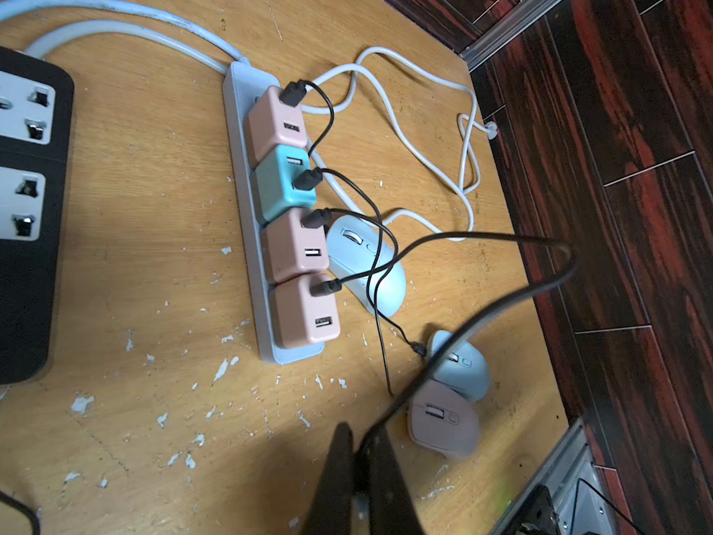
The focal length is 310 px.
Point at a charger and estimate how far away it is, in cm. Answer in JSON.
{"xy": [307, 323], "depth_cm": 19.1}
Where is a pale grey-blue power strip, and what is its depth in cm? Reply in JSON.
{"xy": [245, 85], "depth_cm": 25.7}
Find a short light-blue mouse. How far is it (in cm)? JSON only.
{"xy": [462, 372], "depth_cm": 34.1}
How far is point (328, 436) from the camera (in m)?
0.257
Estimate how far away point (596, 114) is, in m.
0.550
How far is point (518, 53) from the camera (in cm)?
64.1
